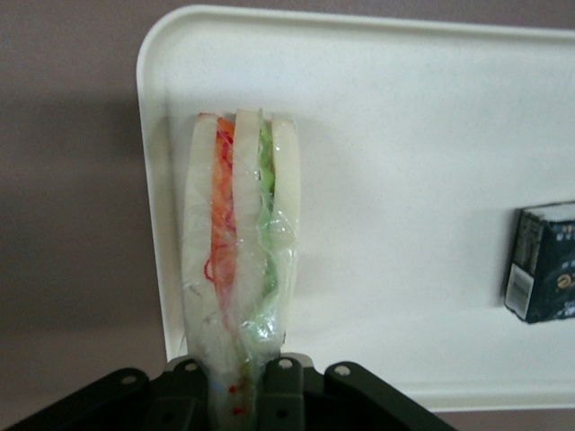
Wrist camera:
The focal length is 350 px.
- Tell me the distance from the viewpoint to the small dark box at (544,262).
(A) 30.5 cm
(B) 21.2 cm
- B
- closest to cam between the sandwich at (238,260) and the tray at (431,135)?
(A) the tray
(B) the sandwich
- B
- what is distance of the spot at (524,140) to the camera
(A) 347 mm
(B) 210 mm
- B
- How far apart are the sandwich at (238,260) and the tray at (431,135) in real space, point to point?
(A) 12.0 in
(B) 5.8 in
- B
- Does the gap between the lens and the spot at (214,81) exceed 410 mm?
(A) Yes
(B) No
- B
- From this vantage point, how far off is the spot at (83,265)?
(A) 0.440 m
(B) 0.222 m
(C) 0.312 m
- B
